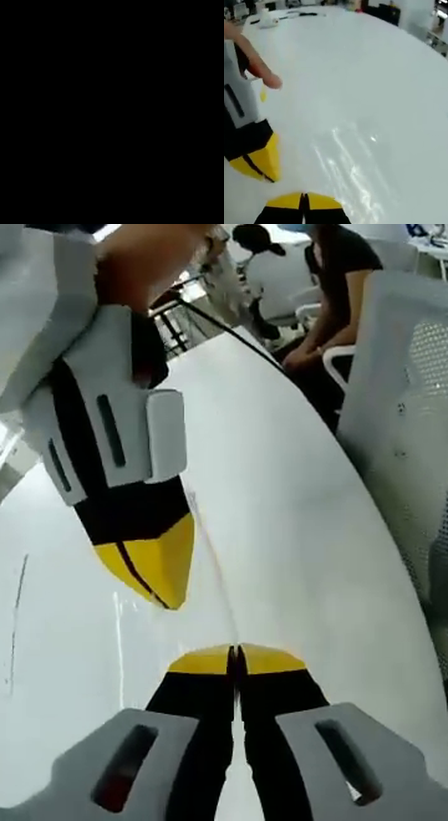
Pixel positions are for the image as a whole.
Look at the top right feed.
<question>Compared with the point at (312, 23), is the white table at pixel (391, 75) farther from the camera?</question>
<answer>no</answer>
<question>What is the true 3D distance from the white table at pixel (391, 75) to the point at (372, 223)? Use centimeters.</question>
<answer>approximately 39.1 centimeters</answer>
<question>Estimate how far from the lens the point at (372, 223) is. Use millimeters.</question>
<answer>approximately 160 millimeters</answer>
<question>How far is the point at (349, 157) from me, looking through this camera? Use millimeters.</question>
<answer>approximately 228 millimeters</answer>
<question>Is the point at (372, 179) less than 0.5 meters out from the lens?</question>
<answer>yes</answer>
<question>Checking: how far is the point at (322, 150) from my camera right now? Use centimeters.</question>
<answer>approximately 22.9 centimeters</answer>
